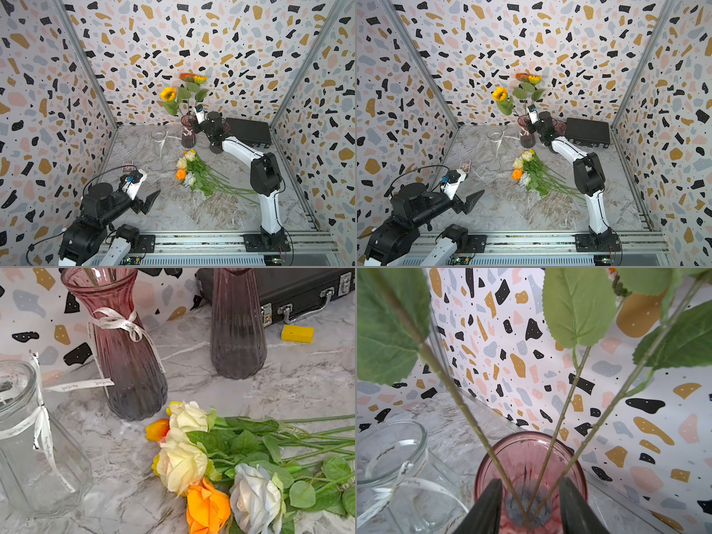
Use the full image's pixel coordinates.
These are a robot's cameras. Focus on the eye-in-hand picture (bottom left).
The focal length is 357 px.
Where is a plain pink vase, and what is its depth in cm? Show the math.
Position in the image: (236, 328)
Edges: (212, 308), (260, 307)
Size in pixels = sqrt((260 - 212)^2 + (308 - 307)^2) = 48 px
True size ≈ 7.5 cm
Depth = focal length * true size / size in pixels = 357 * 7.5 / 48 = 55.8 cm
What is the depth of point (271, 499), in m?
0.400
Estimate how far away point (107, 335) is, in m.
0.477
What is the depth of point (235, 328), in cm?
56.7
